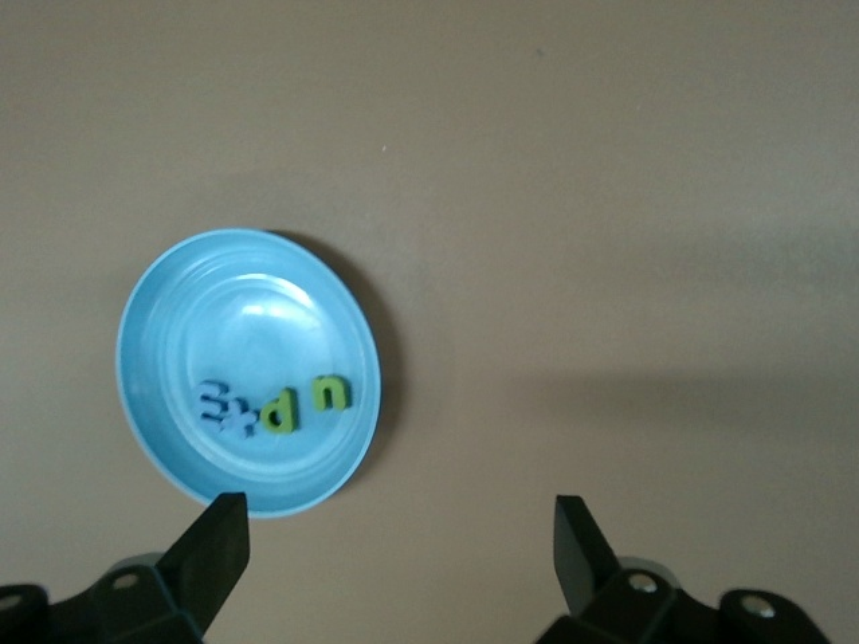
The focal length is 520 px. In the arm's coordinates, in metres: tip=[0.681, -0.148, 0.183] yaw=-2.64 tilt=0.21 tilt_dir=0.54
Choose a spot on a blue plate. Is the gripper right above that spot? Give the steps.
Blue plate: pixel (248, 376)
Going straight down, the gripper lands at: (478, 394)
Gap right in the picture ~ -0.166 m
Gap up in the picture ~ 0.010 m
Picture right, in the arm's axes = (cos(yaw), sin(yaw)) = (cos(-2.64), sin(-2.64)) = (-0.877, -0.481)
Picture up, in the arm's axes = (-sin(yaw), cos(yaw)) = (0.481, -0.877)
Move = gap right * picture right + gap up * picture up = -0.166 * (-0.877, -0.481) + 0.010 * (0.481, -0.877) = (0.150, 0.071) m
Target = tip + move = (0.681, -0.148) + (0.150, 0.071) = (0.831, -0.077) m
Distance to move = sqrt(0.150**2 + 0.071**2) = 0.166 m
Lined up (within 0.02 m)? 0.166 >= 0.02, so no
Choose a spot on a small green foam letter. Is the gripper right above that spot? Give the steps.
Small green foam letter: pixel (332, 392)
Going straight down, the gripper lands at: (478, 394)
Gap right in the picture ~ -0.100 m
Gap up in the picture ~ 0.000 m
Picture right, in the arm's axes = (cos(yaw), sin(yaw)) = (cos(-2.64), sin(-2.64)) = (-0.877, -0.481)
Picture up, in the arm's axes = (-sin(yaw), cos(yaw)) = (0.481, -0.877)
Move = gap right * picture right + gap up * picture up = -0.100 * (-0.877, -0.481) + 0.000 * (0.481, -0.877) = (0.088, 0.048) m
Target = tip + move = (0.681, -0.148) + (0.088, 0.048) = (0.769, -0.100) m
Distance to move = sqrt(0.088**2 + 0.048**2) = 0.100 m
Lined up (within 0.02 m)? 0.100 >= 0.02, so no
